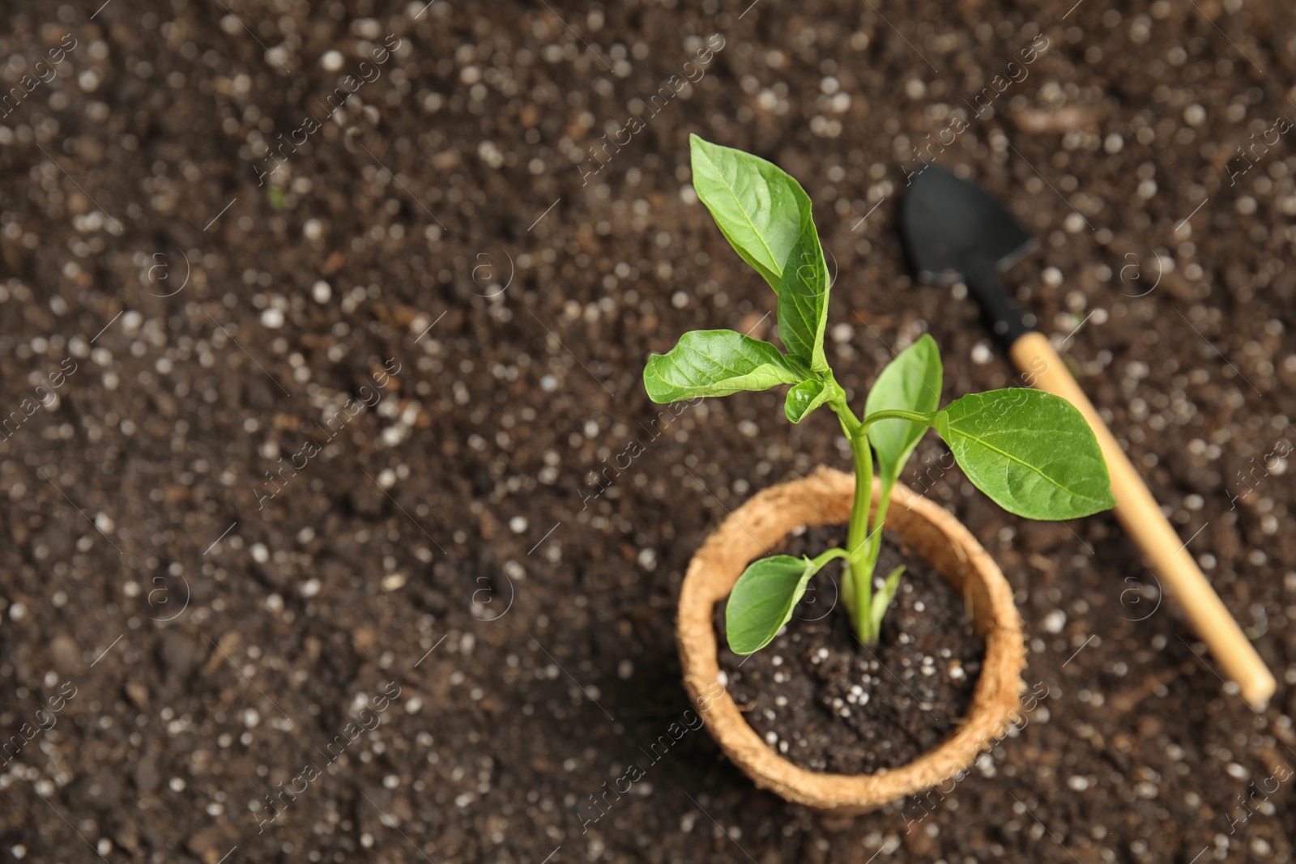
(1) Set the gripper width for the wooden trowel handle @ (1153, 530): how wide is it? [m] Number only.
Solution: 0.011
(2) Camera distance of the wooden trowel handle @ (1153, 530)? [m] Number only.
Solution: 0.419
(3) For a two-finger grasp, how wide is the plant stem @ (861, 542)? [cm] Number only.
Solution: 0.6
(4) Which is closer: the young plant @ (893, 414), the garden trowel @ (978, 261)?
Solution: young plant
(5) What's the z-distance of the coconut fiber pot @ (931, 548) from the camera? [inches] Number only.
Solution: 15.1
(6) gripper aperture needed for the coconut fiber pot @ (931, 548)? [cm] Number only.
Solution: 9.3
